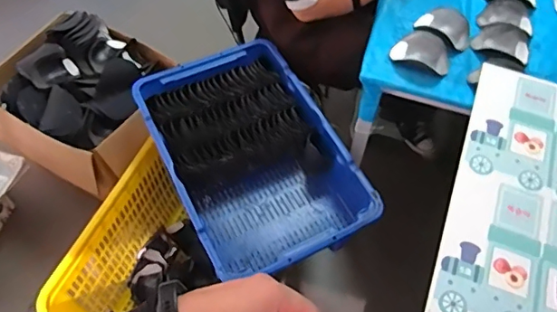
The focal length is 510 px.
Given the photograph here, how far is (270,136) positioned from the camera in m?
1.409

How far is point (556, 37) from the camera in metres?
1.298

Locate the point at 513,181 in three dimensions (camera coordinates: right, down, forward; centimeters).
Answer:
(40.4, 4.3, 86.5)

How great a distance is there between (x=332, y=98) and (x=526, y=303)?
1.411 m

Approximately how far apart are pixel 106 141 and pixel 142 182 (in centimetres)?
16.9

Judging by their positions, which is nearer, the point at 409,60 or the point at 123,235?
the point at 409,60

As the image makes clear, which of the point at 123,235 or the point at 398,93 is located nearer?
the point at 398,93

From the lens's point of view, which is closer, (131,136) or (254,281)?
(254,281)

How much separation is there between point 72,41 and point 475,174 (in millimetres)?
1310

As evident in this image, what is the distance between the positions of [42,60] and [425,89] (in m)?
1.147

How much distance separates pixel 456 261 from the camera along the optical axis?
2.576 ft

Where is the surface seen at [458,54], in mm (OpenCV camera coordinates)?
(450, -253, 1257)

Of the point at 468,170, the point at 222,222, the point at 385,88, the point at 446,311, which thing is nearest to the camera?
the point at 446,311

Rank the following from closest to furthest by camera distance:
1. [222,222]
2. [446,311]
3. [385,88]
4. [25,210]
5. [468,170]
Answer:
[446,311] < [468,170] < [385,88] < [222,222] < [25,210]

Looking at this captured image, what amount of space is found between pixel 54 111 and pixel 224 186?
0.564 m

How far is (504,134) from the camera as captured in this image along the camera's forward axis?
3.016ft

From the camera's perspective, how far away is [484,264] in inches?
30.76

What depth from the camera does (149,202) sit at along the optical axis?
1.665 metres

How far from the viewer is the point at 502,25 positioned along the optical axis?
4.231 feet

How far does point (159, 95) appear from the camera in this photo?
1.451 metres

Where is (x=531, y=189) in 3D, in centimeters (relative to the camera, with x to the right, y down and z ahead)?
(43.0, 5.7, 85.7)

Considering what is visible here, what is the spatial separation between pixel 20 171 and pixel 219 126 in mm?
725

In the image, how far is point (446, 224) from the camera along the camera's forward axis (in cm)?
81.9
